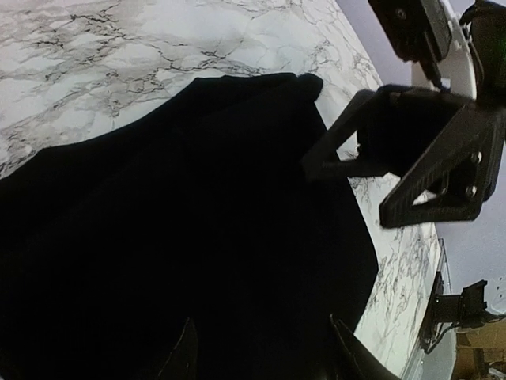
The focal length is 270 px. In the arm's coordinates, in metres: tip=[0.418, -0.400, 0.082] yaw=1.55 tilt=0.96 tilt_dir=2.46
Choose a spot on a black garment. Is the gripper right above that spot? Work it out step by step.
Black garment: pixel (159, 222)
Going straight down, the gripper lands at: (189, 312)
Error right in the image ≈ -0.019 m
Error up in the image ≈ 0.051 m
Image right, in the arm's axes = (cos(yaw), sin(yaw)) = (cos(1.55), sin(1.55)) = (0.021, 1.000)
Image up, in the arm's axes = (-sin(yaw), cos(yaw)) = (-1.000, 0.021)
Move = error right × image right + error up × image up = -0.019 × (0.021, 1.000) + 0.051 × (-1.000, 0.021) = (-0.051, -0.018) m
Goal = tip + move = (0.418, -0.400) + (-0.051, -0.018) = (0.367, -0.418) m
Distance to move = √((-0.051)² + (-0.018)²) = 0.054 m
Lined up (within 0.02 m)? 0.054 ≥ 0.02, so no
